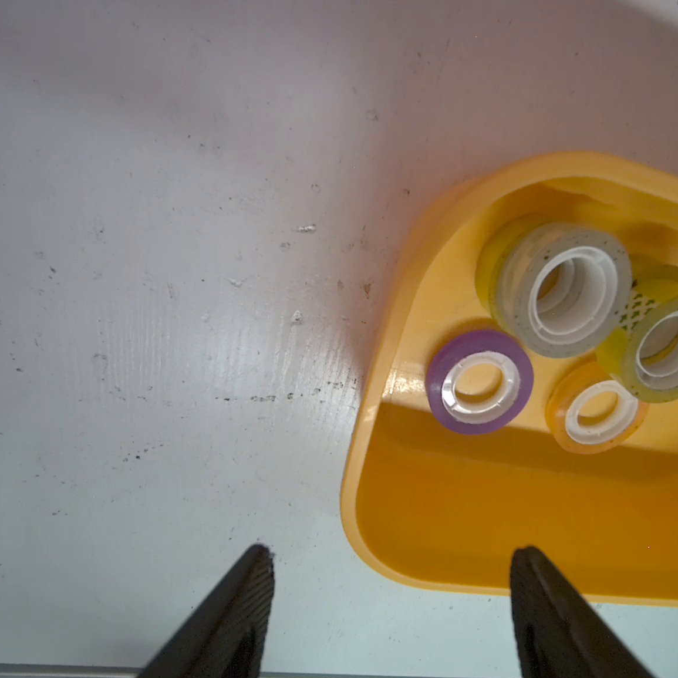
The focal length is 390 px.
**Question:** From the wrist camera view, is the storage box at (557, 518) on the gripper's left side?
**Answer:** No

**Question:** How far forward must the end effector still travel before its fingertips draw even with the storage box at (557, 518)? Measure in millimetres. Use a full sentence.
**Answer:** Ignoring sideways offset, the storage box at (557, 518) is ahead of the fingertips along the gripper's axis by 92 millimeters.

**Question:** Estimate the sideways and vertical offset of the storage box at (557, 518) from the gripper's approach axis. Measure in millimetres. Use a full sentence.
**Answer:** To line the gripper up with the storage box at (557, 518) in its own frame, it should move 94 millimeters to the right and 88 millimeters down.

